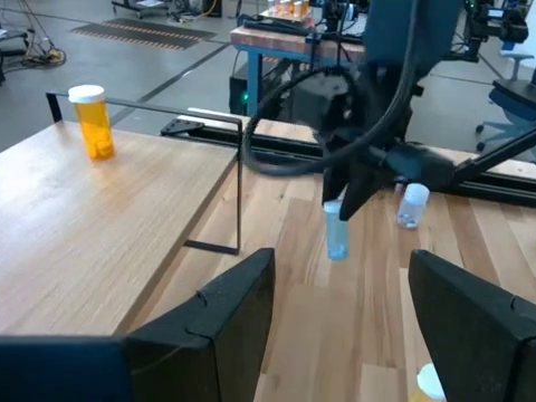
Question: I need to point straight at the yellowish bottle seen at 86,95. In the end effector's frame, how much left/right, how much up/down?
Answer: 203 millimetres to the left / 38 millimetres up

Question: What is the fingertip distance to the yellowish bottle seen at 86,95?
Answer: approx 298 millimetres

